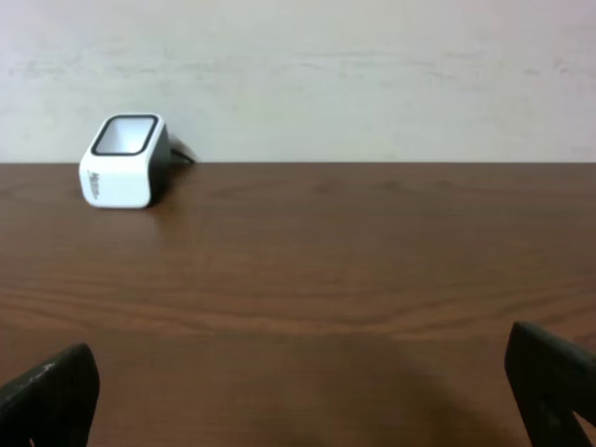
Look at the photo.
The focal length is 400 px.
1. Say how far pixel x=258, y=298 is from the pale wall located at x=392, y=62.
Approx. 35.9 cm
2. Of pixel x=123, y=266 and pixel x=524, y=127, which has the smaller depth?
Pixel x=123, y=266
3. Next, the distance between pixel x=524, y=127 and pixel x=385, y=58.
Approx. 21.6 cm
4. Seen from the camera, which is farther off, the pale wall located at x=392, y=62 or pixel x=119, y=251?
The pale wall located at x=392, y=62
5. Estimate, in the real 3D scene, the distance from pixel x=153, y=344 to pixel x=119, y=251.
Approx. 14.5 cm
